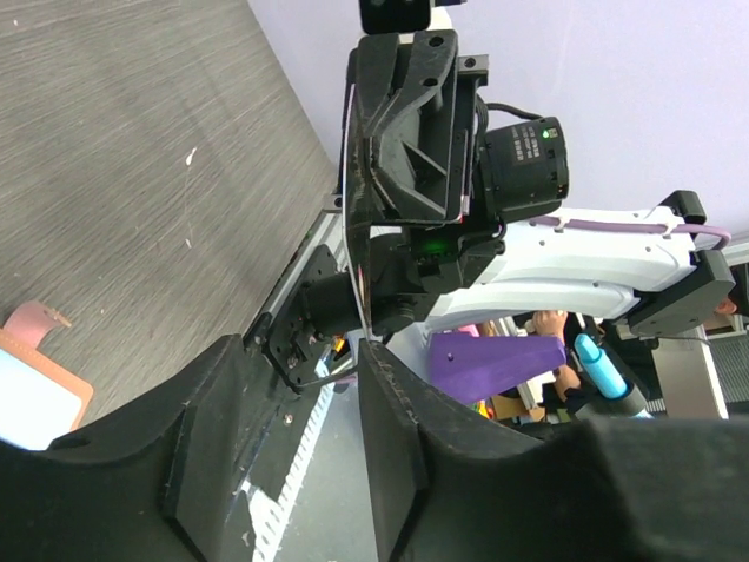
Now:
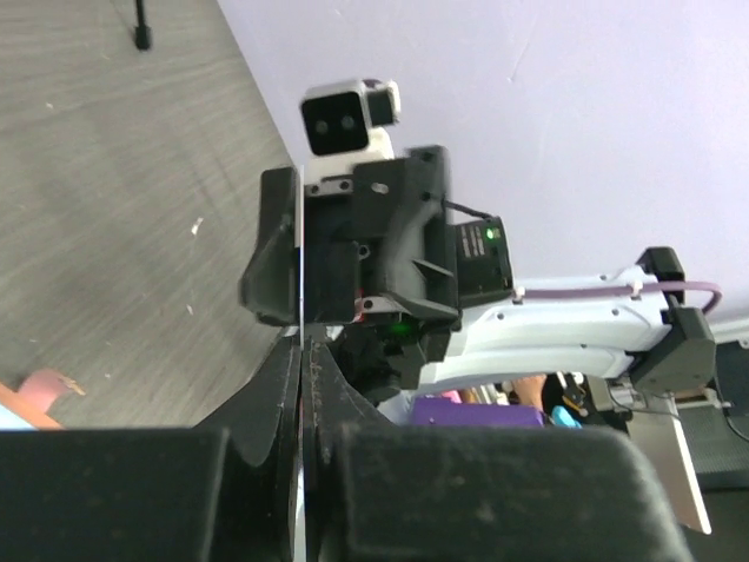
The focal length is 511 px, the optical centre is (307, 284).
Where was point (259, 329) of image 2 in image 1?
[265, 263]
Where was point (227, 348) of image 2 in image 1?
[231, 282]
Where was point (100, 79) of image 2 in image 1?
out of view
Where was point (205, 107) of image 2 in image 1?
[194, 29]
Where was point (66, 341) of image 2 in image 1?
[54, 274]
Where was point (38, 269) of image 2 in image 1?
[17, 199]
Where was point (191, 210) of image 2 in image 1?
[183, 139]
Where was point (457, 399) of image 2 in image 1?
[475, 333]
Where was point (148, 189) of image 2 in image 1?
[135, 115]
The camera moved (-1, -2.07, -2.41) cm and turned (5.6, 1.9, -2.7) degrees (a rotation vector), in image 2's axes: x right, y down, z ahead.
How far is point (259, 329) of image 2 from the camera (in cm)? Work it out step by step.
Match in image 1: (265, 263)
Lens distortion: small
Without the rotation = (265, 263) rotated by (-5.6, -1.9, 2.7) degrees = (248, 311)
Disparity in y = 311 - 329 = -18 px
Pixels from centre = 311 - 284 = 27 px
Depth = (focal length · move down - pixels from centre · move ahead) / disparity = (511 · (-2.07) - 27 · (-2.41)) / (-18) = (-1057.77 - (-65.07)) / (-18) = -992.7 / (-18) = 55.2 cm
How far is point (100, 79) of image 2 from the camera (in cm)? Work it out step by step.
Match in image 1: out of view, so can't triangulate
Estimated depth ≈ 43.2 cm
